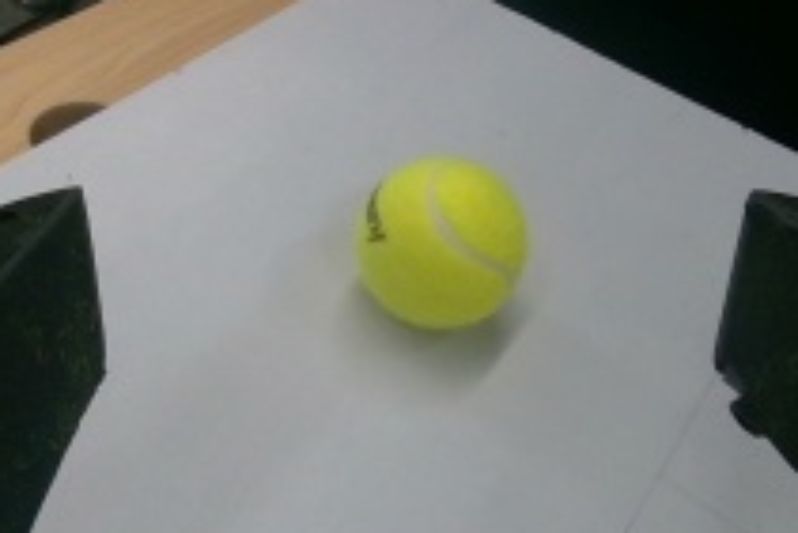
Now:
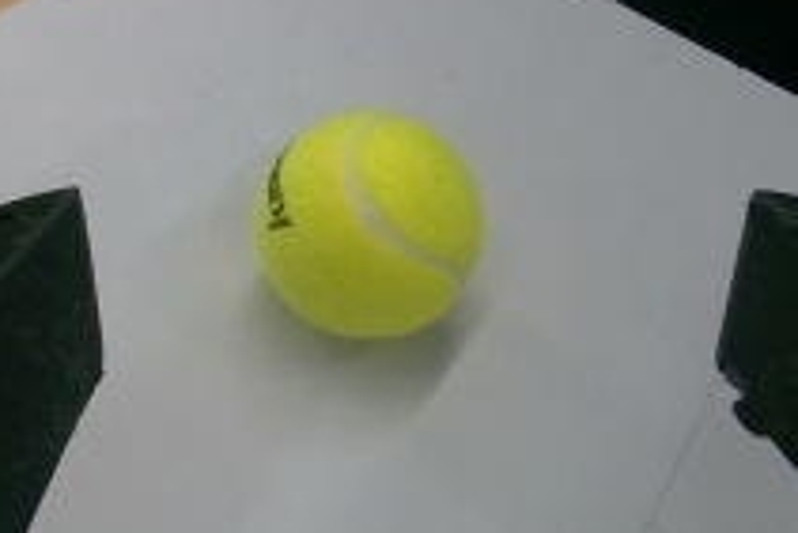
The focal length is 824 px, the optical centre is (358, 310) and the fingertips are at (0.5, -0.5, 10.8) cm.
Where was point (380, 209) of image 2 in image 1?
[450, 226]
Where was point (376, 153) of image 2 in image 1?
[448, 185]
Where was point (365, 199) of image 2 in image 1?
[440, 218]
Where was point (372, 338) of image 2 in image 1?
[442, 328]
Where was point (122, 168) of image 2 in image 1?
[247, 202]
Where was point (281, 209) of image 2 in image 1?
[378, 227]
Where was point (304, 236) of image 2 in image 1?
[394, 246]
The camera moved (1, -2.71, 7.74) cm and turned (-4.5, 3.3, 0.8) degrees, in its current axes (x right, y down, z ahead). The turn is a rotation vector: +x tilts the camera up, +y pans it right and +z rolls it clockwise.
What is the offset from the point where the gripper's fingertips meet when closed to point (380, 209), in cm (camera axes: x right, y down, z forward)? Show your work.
In image 1: (450, 226)
Lens distortion: small
Without the rotation = (450, 226) rotated by (4.5, -3.3, -0.8) degrees = (401, 160)
Disparity in y = 160 - 209 = -49 px
Pixels from centre = 160 - 310 = -150 px
Depth = (focal length * move down - pixels from centre * move ahead) / disparity = (824 * (-2.71) - (-150) * 7.74) / (-49) = (-2233.04 - (-1161)) / (-49) = -1072.04 / (-49) = 21.9 cm
Right of the camera = (x - centre x) * depth / focal length = (380 - 358) * 21.9 / 824 = 0.6 cm
Down from the camera = (y - centre y) * depth / focal length = (209 - 310) * 21.9 / 824 = -2.7 cm
From the fingertips = (right, down, depth) - fingertips = (0.6, -2.7, 21.9) - (0.5, -0.5, 10.8) = (0.1, -2.2, 11.1) cm
Between the fingers? no
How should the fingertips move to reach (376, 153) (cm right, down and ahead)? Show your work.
In image 1: (448, 185)
Lens distortion: small
Without the rotation = (448, 185) rotated by (4.5, -3.3, -0.8) degrees = (399, 118)
Disparity in y = 118 - 153 = -35 px
Pixels from centre = 118 - 310 = -192 px
Depth = (focal length * move down - pixels from centre * move ahead) / disparity = (824 * (-2.71) - (-192) * 7.74) / (-35) = (-2233.04 - (-1486.08)) / (-35) = -746.96 / (-35) = 21.3 cm
Right of the camera = (x - centre x) * depth / focal length = (376 - 358) * 21.3 / 824 = 0.5 cm
Down from the camera = (y - centre y) * depth / focal length = (153 - 310) * 21.3 / 824 = -4.1 cm
From the fingertips = (right, down, depth) - fingertips = (0.5, -4.1, 21.3) - (0.5, -0.5, 10.8) = (0.0, -3.6, 10.5) cm
Between the fingers? no
